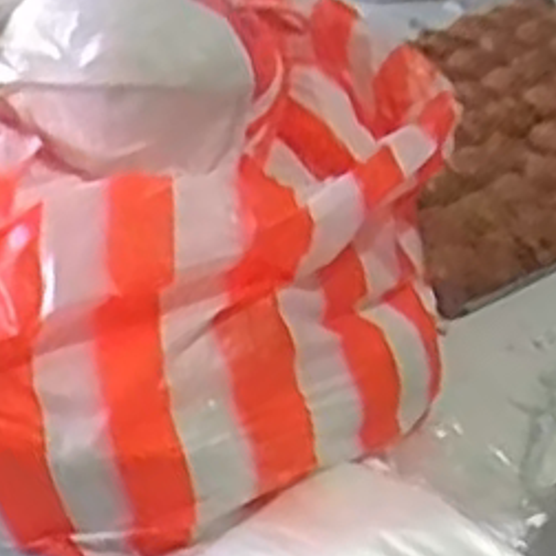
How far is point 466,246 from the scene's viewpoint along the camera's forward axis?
0.83 metres

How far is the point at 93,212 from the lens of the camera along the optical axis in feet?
1.98

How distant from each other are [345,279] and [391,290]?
47 millimetres

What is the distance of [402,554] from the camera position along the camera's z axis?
0.61 m

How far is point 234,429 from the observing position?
61.9 cm

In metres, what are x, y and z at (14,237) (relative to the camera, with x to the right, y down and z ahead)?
(-0.132, -0.020, 0.622)

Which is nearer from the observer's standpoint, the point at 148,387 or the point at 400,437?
the point at 148,387

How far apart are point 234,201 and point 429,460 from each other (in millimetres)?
187

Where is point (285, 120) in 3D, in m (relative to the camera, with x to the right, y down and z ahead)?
(0.004, -0.090, 0.725)

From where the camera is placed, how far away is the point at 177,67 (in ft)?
2.06

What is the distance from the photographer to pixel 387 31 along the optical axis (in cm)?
126.3

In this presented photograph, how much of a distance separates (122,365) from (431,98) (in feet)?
0.87

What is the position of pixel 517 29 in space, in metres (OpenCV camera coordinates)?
(0.209, -0.215, 1.114)

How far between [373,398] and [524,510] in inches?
3.97

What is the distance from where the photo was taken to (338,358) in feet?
2.15

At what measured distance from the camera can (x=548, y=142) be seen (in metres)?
0.96

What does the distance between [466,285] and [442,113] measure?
0.444 feet

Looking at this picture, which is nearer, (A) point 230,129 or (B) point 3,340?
(B) point 3,340

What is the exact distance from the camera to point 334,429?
66.2cm
